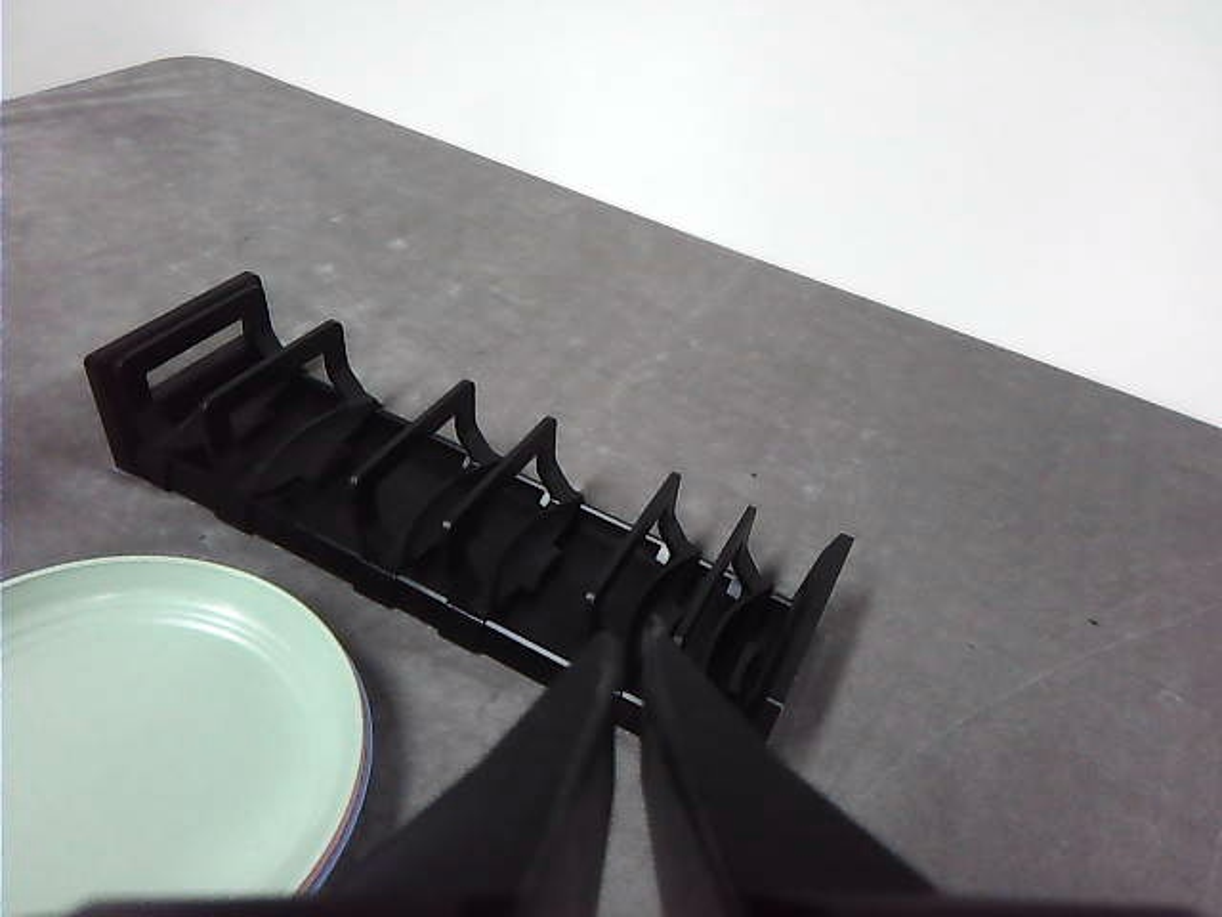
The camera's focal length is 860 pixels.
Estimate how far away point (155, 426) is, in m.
0.485
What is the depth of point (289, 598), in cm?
40.9
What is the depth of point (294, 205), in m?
0.754
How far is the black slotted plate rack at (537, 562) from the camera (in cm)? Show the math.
Actual size: about 39.2 cm
Opposite edges: (101, 348), (802, 656)
Apparent size = sqrt((802 - 101)^2 + (656 - 348)^2) = 766 px
Depth = focal length * actual size / apparent size = 860 * 39.2 / 766 = 44.0 cm
